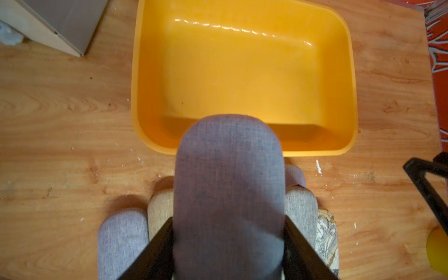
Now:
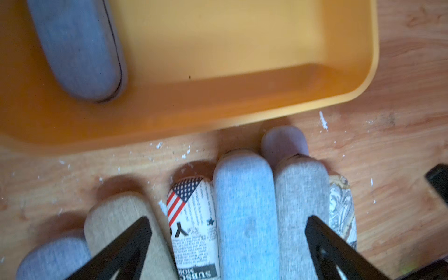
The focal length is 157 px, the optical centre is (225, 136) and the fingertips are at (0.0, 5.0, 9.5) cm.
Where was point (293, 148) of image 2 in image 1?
[295, 181]
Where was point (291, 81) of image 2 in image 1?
[298, 134]
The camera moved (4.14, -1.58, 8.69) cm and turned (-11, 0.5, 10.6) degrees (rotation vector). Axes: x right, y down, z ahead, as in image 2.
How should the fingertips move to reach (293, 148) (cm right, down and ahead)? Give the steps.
In image 1: (295, 181)
Lens distortion: small, but non-square pixels can throw off triangulation
Depth by eye ≈ 19.8 cm
Right of the camera = (x - centre x) * depth / focal length = (293 - 225) * 19.8 / 157 = 8.6 cm
Down from the camera = (y - centre y) * depth / focal length = (148 - 136) * 19.8 / 157 = 1.5 cm
Offset = (right, down, depth) - fingertips = (8.6, 1.5, 19.8) - (0.0, 5.0, 9.5) = (8.6, -3.5, 10.3) cm
Between the fingers? no
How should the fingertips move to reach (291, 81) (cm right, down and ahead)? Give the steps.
In image 1: (298, 134)
Lens distortion: small, but non-square pixels can throw off triangulation
Depth by eye ≈ 22.5 cm
Right of the camera ≈ 9.4 cm
Down from the camera ≈ -7.3 cm
Offset = (right, down, depth) - fingertips = (9.4, -7.3, 22.5) - (0.0, 5.0, 9.5) = (9.4, -12.3, 13.0) cm
Between the fingers? no
